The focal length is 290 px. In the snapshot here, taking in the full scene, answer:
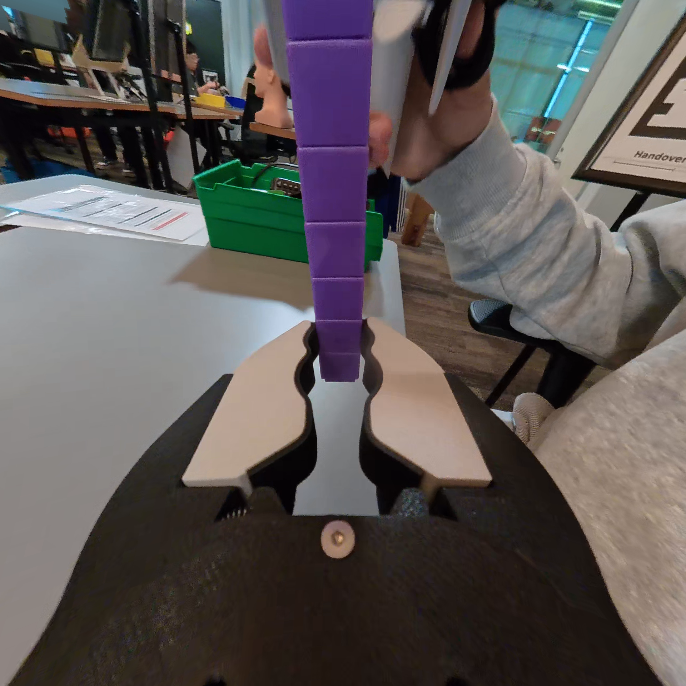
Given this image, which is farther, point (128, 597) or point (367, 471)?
point (367, 471)

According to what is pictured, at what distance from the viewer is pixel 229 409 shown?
0.080 meters

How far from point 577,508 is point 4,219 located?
2.572ft

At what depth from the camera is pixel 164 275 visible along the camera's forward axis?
388mm

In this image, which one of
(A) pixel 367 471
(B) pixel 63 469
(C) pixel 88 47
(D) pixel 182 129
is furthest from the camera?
(D) pixel 182 129

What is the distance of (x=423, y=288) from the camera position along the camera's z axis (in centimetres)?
220.6

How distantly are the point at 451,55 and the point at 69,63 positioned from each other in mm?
4454

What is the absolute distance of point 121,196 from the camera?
23.18 inches

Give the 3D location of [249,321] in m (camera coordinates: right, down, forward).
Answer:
(-0.111, -0.025, 0.343)

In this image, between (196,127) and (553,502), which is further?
(196,127)

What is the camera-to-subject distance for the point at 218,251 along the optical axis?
472 mm

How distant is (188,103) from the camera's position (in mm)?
1148

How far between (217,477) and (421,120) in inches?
9.89

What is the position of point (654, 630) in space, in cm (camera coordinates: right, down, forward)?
(17.5, 16.2, 16.2)

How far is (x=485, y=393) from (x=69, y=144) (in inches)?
217.28

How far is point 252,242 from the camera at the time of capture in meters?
0.469

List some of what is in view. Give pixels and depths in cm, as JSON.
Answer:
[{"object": "printed sheet", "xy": [110, 210], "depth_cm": 52.2}, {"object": "green bin", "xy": [253, 218], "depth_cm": 44.1}, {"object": "grey sleeve", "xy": [518, 230], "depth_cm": 25.2}, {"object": "grey table", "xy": [110, 334], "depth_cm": 28.8}, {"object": "long purple segmented bar", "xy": [333, 184], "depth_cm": 8.2}]

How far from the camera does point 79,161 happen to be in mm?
3204
